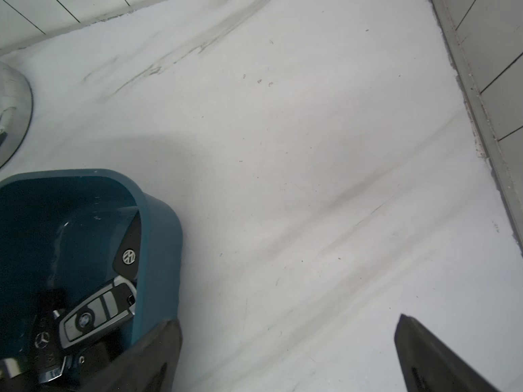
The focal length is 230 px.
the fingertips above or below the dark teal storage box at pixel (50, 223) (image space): below
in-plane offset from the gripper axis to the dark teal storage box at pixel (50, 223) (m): left by 0.241 / down by 0.032
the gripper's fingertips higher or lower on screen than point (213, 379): higher
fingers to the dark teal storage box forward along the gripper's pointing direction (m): 0.132
